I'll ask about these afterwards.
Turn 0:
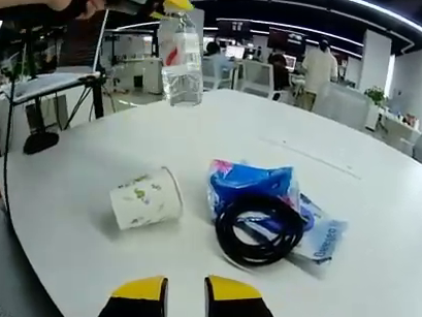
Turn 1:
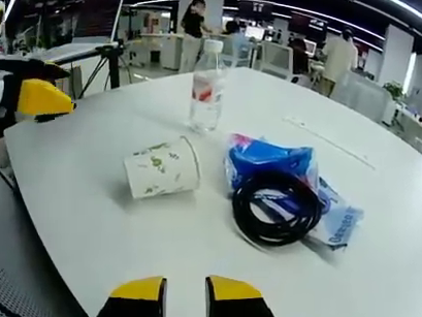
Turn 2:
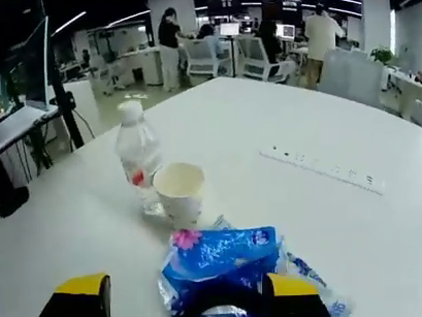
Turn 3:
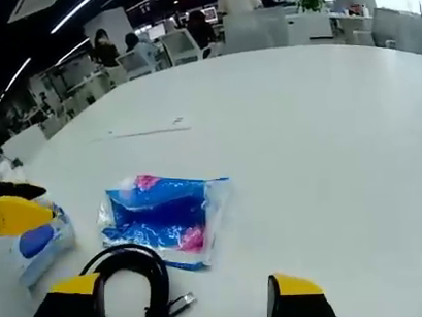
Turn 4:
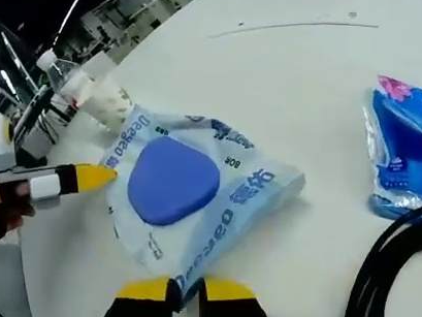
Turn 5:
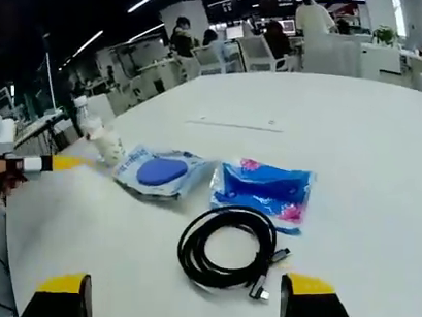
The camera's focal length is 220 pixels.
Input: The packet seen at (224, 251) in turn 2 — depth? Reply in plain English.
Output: Estimated at 23.5 centimeters.
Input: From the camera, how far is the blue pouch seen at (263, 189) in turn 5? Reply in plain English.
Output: Depth: 28.0 centimeters.
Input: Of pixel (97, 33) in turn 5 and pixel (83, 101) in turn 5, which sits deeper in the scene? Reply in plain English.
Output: Pixel (97, 33) in turn 5, I'd say.
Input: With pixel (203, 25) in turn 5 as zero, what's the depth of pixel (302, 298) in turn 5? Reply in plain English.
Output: Depth difference is -483.0 centimeters.
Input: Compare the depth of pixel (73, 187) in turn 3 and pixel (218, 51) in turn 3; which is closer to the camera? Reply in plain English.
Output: Pixel (73, 187) in turn 3 sits closer.
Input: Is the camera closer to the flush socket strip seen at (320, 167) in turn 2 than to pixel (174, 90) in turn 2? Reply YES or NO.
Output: YES
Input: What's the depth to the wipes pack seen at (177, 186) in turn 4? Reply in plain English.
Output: It's about 16.5 centimeters away.
